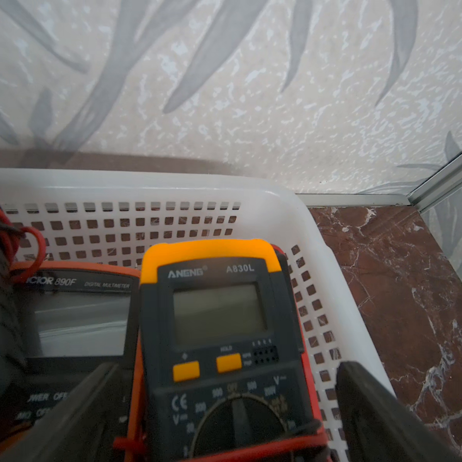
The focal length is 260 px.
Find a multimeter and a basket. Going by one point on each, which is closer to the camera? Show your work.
Multimeter: pixel (229, 380), depth: about 10.1 cm
Basket: pixel (100, 214), depth: about 17.7 cm
Comparison: 10.1 < 17.7
Closer: multimeter
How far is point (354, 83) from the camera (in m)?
0.27
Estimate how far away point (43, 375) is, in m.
0.11
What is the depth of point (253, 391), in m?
0.10
